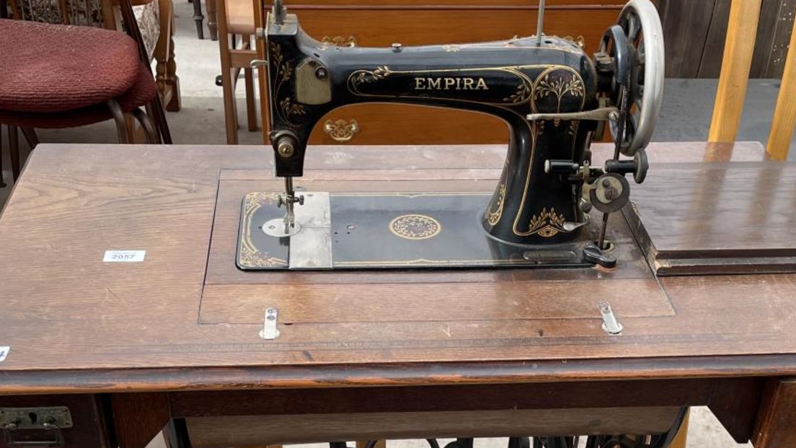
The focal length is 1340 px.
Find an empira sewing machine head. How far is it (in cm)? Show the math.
Location: (476, 82)
Endpoints: (248, 194), (655, 115)
Apparent span = √((655 − 248)² + (194 − 115)²) = 415 px
Physical span ≈ 46.3 cm
Distance from the camera = focal length × physical span / apparent span = 1340 × 46.3 / 415 = 149.5 cm
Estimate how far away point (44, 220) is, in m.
1.549
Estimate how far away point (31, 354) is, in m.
1.342
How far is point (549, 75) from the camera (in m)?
1.465
